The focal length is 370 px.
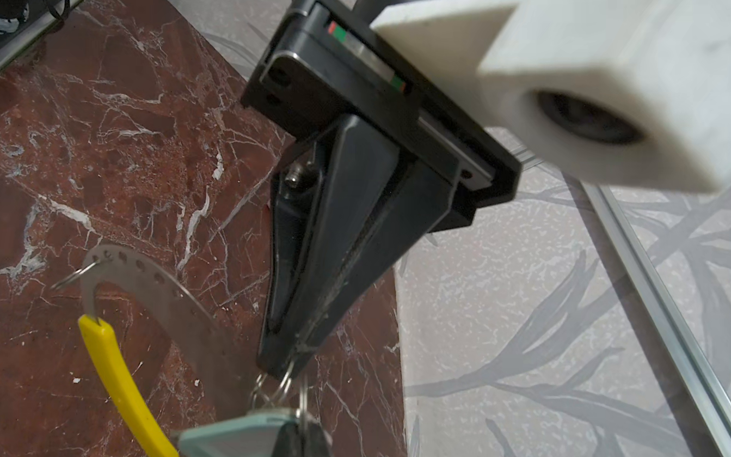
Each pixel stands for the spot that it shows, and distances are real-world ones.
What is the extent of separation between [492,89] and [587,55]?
0.02m

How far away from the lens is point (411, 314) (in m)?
0.82

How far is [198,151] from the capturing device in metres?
0.47

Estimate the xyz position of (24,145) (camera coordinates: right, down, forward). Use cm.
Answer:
(-31.3, -7.2, 28.4)

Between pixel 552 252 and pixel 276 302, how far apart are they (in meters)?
0.69

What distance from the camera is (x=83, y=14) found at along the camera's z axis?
1.274 feet

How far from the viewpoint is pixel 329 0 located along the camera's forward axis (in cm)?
11.1

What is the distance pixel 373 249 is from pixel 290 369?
0.04 m

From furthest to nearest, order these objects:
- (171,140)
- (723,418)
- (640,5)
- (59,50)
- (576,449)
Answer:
(576,449) → (723,418) → (171,140) → (59,50) → (640,5)

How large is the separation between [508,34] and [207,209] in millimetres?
441

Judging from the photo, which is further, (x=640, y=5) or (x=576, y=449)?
(x=576, y=449)

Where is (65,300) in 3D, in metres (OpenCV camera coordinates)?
(-0.258, 0.059, 0.272)

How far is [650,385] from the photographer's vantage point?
56.5 centimetres

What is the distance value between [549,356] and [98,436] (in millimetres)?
626

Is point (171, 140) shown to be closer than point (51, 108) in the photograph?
No

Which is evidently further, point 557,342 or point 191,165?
point 557,342

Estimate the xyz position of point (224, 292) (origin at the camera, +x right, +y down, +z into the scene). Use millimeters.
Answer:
(-174, 73, 423)

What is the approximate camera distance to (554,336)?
65.5cm

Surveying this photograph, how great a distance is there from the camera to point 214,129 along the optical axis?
20.10 inches

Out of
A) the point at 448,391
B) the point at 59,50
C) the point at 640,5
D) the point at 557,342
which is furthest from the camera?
the point at 448,391

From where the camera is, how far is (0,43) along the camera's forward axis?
11.27 inches

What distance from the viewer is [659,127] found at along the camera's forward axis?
6.3cm

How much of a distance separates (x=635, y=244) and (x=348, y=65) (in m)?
0.65
